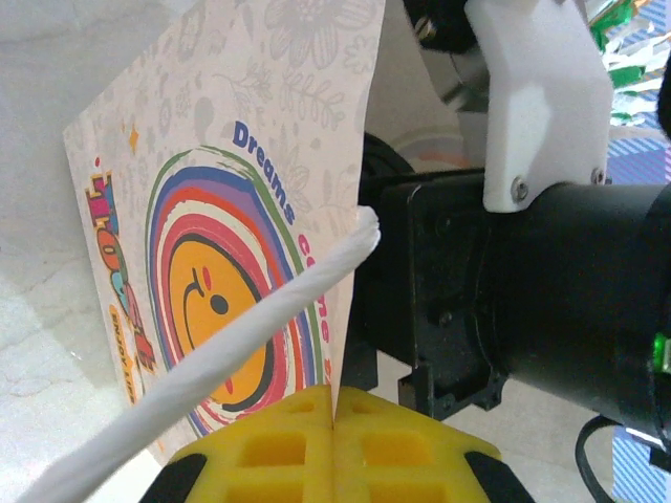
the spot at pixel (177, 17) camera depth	32.3 centimeters
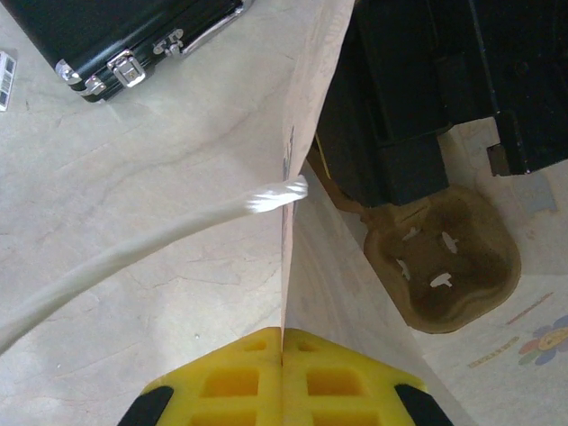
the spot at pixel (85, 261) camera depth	35.1 centimeters
